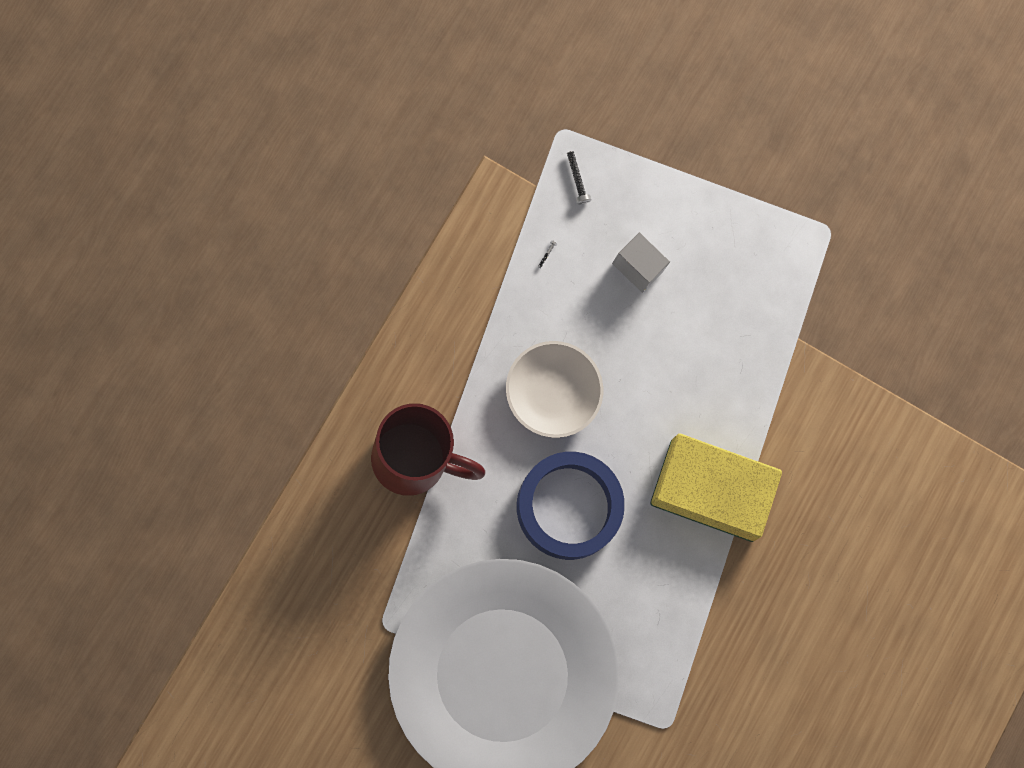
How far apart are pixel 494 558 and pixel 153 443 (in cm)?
100.4

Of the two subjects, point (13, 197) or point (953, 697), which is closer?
point (953, 697)

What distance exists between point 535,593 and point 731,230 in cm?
41.6

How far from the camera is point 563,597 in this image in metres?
2.084

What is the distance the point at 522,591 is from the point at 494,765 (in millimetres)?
165

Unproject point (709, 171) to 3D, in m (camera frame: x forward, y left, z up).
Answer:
(3.145, -0.283, 0.304)

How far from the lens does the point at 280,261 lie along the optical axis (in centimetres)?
305.1

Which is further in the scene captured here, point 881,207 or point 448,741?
point 881,207

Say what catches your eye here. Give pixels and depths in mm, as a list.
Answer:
- plate (503,669): 2076 mm

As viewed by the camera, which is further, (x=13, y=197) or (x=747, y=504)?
(x=13, y=197)

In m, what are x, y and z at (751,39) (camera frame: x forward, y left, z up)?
(3.191, -0.348, 0.501)

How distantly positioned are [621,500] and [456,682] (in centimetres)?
23.3

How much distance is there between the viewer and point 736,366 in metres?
2.163

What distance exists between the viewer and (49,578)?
9.619 feet

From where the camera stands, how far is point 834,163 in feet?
10.394

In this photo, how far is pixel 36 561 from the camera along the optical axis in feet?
9.627

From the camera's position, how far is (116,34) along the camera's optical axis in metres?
3.088

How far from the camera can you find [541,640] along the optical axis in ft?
6.841
